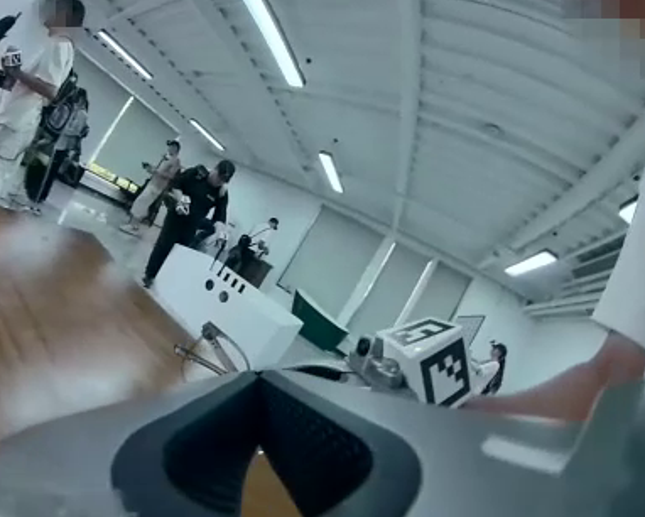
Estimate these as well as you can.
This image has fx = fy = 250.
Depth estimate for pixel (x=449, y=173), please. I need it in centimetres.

about 296.8 cm

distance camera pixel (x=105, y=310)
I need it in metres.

about 0.408 m

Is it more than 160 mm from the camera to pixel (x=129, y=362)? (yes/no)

yes

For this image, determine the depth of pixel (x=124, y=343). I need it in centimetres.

about 37.1 cm

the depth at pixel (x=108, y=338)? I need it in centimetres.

about 34.9 cm

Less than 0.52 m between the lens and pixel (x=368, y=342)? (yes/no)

yes

